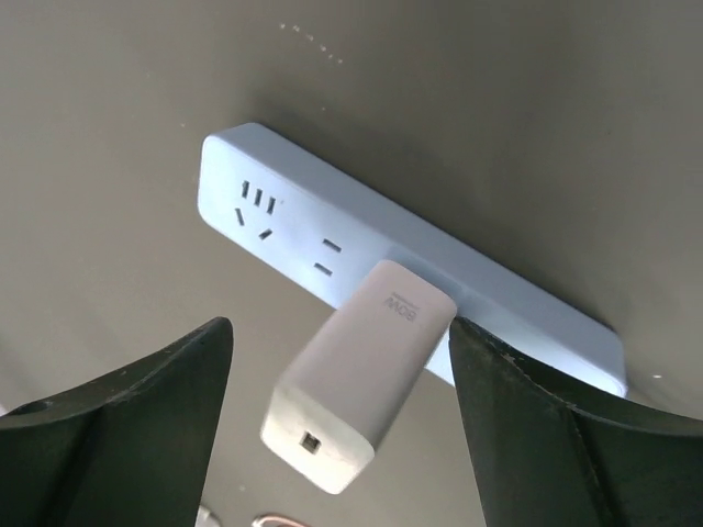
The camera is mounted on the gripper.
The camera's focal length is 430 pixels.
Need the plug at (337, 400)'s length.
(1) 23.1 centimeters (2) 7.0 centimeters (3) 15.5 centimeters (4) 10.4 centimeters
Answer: (2)
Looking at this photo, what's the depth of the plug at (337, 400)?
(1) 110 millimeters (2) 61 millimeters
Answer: (1)
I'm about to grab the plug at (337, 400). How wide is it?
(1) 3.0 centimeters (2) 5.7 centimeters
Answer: (1)
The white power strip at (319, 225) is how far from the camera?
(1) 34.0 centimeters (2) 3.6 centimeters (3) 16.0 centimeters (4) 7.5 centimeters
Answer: (3)
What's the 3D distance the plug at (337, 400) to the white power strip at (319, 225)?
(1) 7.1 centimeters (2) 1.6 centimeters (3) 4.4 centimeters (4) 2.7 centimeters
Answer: (1)
